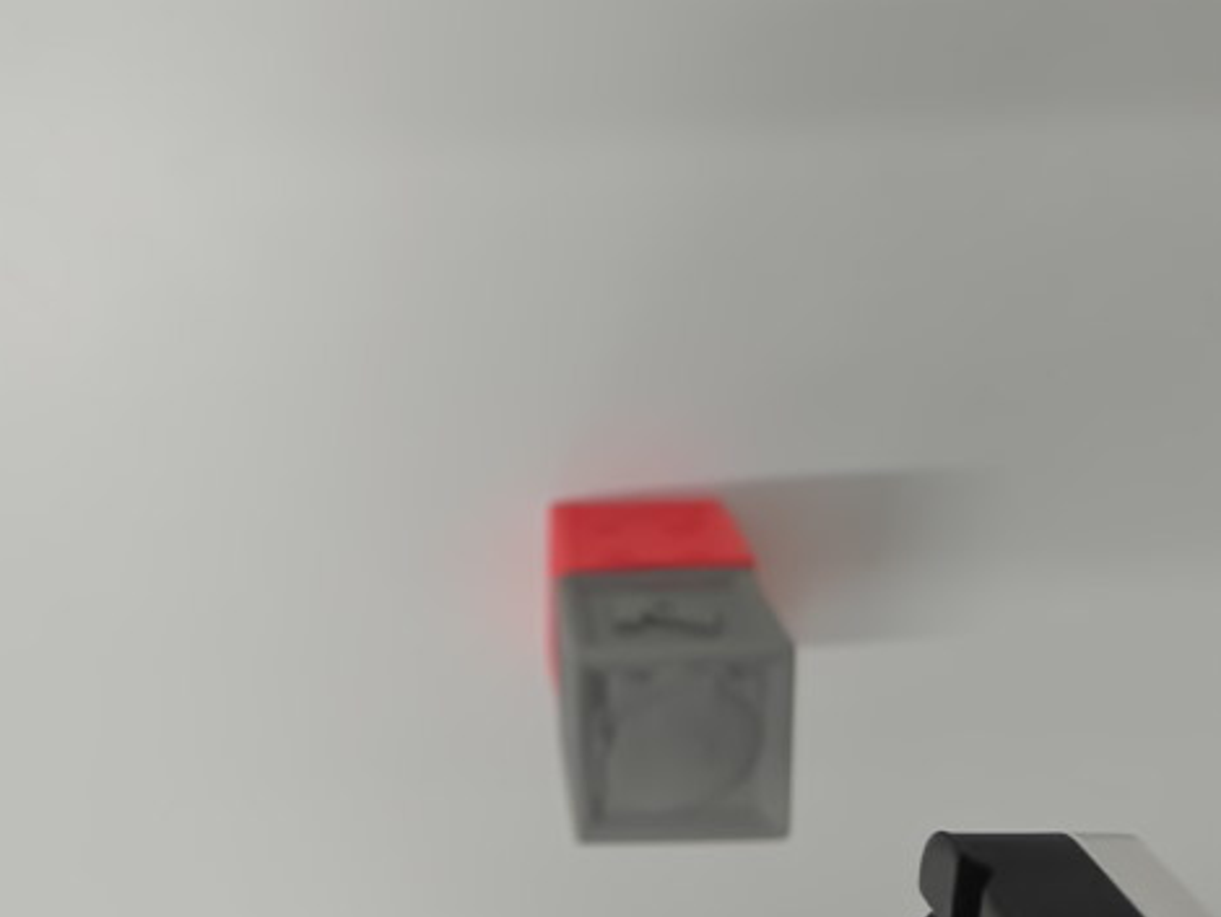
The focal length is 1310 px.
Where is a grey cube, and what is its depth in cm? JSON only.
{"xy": [676, 658], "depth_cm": 32.1}
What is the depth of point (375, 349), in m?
0.403
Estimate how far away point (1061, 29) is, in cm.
36.9
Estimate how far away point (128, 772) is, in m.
0.451
